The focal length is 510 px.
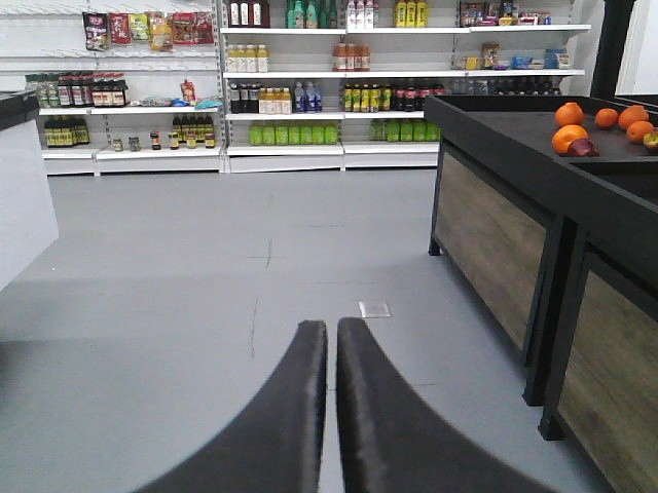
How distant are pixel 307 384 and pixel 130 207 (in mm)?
3367

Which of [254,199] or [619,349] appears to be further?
[254,199]

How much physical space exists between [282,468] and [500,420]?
1.570 m

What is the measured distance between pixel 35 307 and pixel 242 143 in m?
2.383

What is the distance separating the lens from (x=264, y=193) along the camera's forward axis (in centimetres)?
349.9

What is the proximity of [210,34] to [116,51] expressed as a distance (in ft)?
2.373

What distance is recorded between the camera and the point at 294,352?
100mm

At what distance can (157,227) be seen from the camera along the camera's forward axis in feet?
9.546

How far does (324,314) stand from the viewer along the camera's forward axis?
200.6cm

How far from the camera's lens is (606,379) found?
1110 millimetres

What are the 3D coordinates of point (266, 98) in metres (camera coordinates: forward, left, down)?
(3.874, 0.455, -1.003)

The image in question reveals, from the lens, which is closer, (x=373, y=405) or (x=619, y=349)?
(x=373, y=405)

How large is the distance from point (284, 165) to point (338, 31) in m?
1.071

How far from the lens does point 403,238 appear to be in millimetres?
2737

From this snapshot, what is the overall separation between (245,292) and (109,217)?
1.331 meters

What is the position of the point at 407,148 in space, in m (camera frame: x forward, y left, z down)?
(4.060, -0.644, -0.651)

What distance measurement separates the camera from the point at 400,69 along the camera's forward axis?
419.0cm

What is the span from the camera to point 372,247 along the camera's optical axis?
8.653ft

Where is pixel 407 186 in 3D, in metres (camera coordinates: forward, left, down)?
(3.644, -0.578, -0.312)

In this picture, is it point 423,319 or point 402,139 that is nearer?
point 423,319

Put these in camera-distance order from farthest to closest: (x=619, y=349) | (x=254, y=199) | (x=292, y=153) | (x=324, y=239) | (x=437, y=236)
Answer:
1. (x=292, y=153)
2. (x=254, y=199)
3. (x=324, y=239)
4. (x=437, y=236)
5. (x=619, y=349)

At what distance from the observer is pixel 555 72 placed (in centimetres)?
396.2

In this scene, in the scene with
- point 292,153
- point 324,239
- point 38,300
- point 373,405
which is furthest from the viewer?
point 292,153
